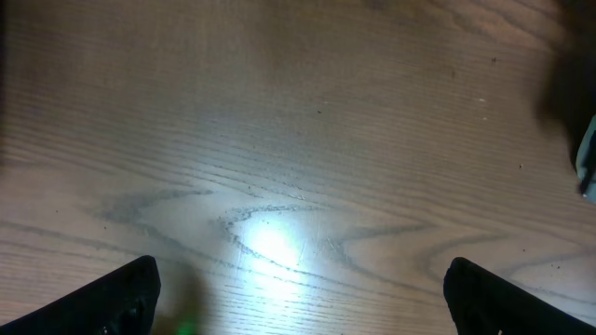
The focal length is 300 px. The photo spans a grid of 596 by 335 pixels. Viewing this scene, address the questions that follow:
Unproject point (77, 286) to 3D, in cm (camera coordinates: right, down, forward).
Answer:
(-22.2, 11.8, 29.8)

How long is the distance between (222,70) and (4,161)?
0.682ft

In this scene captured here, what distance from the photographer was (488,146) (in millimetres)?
287

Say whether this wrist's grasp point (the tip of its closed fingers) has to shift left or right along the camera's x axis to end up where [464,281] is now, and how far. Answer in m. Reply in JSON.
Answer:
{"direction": "right", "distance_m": 0.048}

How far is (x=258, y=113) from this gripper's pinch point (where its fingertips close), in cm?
19.2

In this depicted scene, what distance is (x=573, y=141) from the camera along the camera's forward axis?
291 millimetres

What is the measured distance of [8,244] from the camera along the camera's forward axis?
0.282 meters

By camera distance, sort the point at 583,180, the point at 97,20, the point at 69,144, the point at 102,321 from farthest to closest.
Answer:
the point at 583,180 > the point at 69,144 > the point at 97,20 > the point at 102,321

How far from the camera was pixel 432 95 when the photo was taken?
271mm

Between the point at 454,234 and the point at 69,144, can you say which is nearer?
the point at 69,144

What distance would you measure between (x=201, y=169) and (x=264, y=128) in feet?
0.227

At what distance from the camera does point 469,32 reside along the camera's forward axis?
25.9cm

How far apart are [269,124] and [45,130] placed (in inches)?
7.58

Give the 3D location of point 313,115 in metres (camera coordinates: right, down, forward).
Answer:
(0.011, -0.046, 0.269)

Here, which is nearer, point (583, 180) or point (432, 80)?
point (432, 80)

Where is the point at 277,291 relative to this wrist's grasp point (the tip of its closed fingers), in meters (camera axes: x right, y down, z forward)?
(-0.024, 0.095, 0.218)

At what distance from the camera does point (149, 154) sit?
0.880ft

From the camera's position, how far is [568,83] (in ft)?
0.907

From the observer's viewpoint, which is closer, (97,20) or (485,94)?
(97,20)

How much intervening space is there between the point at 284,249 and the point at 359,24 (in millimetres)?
218

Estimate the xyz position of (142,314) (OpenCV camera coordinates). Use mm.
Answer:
(-48, 44, 91)

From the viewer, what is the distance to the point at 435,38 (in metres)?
0.259

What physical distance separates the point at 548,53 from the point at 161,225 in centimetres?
38.9

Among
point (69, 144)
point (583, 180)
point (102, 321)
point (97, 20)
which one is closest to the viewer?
point (102, 321)

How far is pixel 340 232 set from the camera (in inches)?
11.81

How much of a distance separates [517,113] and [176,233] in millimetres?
342

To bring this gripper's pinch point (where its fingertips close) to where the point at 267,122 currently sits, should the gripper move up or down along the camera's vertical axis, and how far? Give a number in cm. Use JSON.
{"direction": "up", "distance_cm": 7.4}
